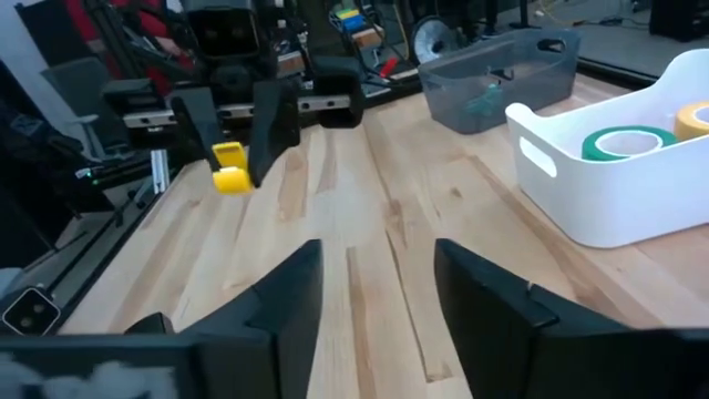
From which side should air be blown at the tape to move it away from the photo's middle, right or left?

Left

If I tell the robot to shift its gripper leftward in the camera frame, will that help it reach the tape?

No

